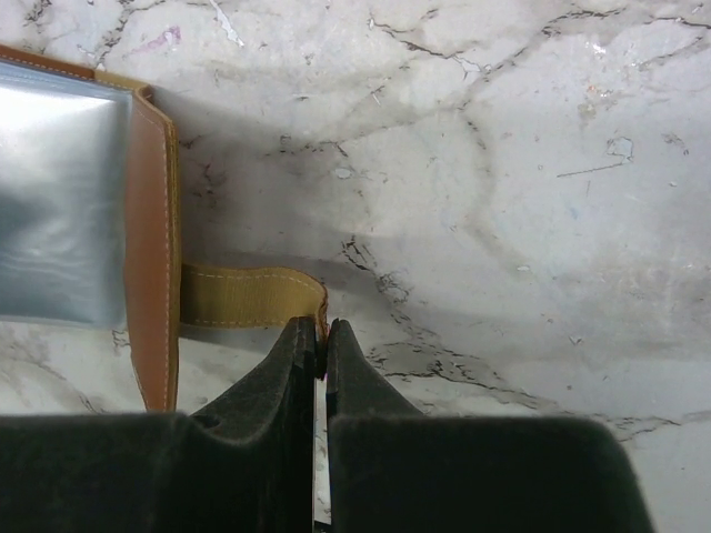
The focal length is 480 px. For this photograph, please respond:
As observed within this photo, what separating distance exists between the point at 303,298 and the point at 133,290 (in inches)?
2.34

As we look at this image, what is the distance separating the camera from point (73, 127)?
0.16 metres

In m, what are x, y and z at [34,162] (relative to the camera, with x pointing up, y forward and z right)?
(0.036, 0.164, -0.112)

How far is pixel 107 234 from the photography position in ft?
0.57

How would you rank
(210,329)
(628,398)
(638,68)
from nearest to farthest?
(638,68) < (628,398) < (210,329)

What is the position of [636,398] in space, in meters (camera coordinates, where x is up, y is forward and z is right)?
(-0.042, 0.155, 0.090)

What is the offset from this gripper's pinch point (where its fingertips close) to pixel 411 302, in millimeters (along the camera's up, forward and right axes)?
(7, 19, 29)

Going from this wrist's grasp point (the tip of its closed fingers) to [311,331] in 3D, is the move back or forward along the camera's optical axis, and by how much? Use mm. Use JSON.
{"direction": "back", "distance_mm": 18}

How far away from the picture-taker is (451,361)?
0.556 feet

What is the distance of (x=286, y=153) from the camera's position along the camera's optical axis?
166mm

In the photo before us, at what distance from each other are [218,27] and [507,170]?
0.11m

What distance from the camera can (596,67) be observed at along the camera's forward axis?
13.3 cm

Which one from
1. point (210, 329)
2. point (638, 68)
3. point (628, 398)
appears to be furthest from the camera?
point (210, 329)

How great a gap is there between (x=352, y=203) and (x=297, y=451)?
0.324 feet

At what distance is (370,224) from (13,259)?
138 mm

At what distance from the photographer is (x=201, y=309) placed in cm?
17.7

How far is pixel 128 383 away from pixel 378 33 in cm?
18.3

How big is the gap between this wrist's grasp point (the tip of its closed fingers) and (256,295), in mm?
38

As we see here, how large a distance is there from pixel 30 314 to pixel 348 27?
0.543 feet

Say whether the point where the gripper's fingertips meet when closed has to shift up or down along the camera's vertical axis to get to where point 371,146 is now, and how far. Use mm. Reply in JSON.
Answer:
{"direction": "up", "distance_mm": 59}

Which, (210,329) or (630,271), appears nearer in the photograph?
(630,271)

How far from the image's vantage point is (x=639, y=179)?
0.452 ft

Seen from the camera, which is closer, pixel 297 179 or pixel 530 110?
pixel 530 110

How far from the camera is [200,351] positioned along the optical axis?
0.20m

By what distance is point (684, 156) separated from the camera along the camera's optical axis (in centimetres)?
13.3

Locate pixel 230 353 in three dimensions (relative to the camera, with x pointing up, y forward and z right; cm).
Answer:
(-3.6, 19.7, -5.2)
